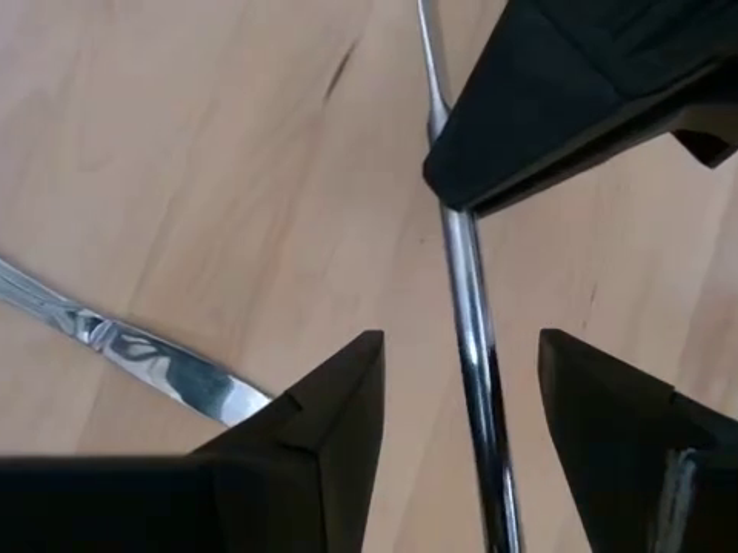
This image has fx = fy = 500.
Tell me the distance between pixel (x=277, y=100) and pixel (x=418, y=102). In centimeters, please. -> 6.2cm
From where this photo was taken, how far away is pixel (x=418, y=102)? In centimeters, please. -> 22.4cm
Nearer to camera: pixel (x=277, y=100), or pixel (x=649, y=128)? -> pixel (x=649, y=128)
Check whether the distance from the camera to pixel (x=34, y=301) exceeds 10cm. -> yes
